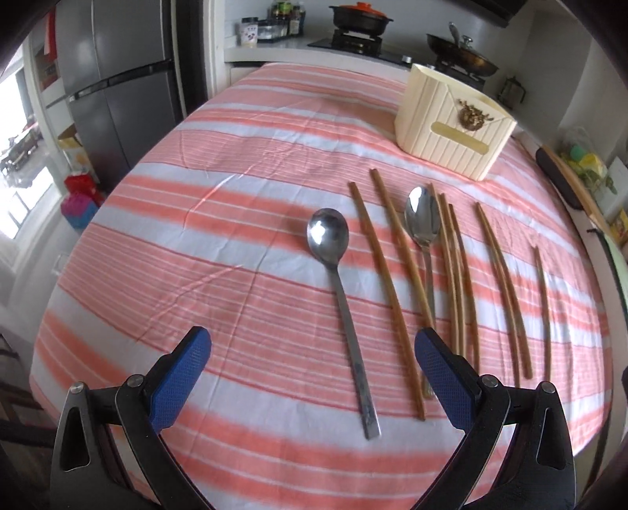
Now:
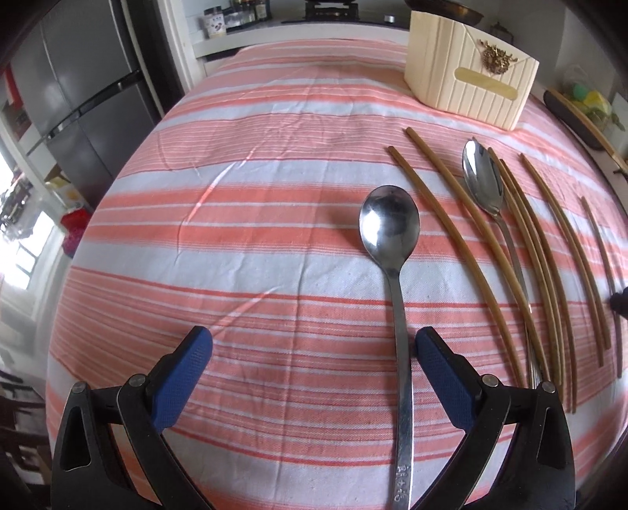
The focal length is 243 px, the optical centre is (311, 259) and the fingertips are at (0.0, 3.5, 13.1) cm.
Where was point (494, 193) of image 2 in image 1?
[427, 229]
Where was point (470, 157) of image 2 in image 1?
[413, 199]
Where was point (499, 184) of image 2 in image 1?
[434, 223]
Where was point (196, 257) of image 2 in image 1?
[195, 235]
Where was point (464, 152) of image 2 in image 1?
[409, 195]
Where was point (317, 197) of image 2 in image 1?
[286, 211]
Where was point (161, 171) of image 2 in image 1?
[179, 166]
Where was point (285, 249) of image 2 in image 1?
[255, 241]
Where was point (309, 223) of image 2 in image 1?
[275, 227]
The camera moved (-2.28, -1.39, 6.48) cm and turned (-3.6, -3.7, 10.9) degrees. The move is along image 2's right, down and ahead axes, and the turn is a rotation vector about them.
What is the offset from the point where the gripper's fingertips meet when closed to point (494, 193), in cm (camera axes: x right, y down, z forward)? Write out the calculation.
Same point in image 1: (427, 229)
Lens distortion: too large to triangulate
Depth by eye ≈ 14.3 cm
Right of the camera ≈ 14.1 cm
Down from the camera ≈ -5.1 cm
Offset = (right, down, depth) − fingertips = (14.1, -5.1, 14.3) − (0.0, 3.5, 13.1) = (14.1, -8.6, 1.2) cm
Is that point where the fingertips would close? no
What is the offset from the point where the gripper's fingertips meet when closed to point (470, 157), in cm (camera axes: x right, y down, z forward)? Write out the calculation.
Same point in image 1: (413, 199)
Lens distortion: too large to triangulate
Depth by eye ≈ 15.1 cm
Right of the camera ≈ 12.6 cm
Down from the camera ≈ -8.2 cm
Offset = (right, down, depth) − fingertips = (12.6, -8.2, 15.1) − (0.0, 3.5, 13.1) = (12.6, -11.7, 2.0) cm
Is that point where the fingertips would close? no
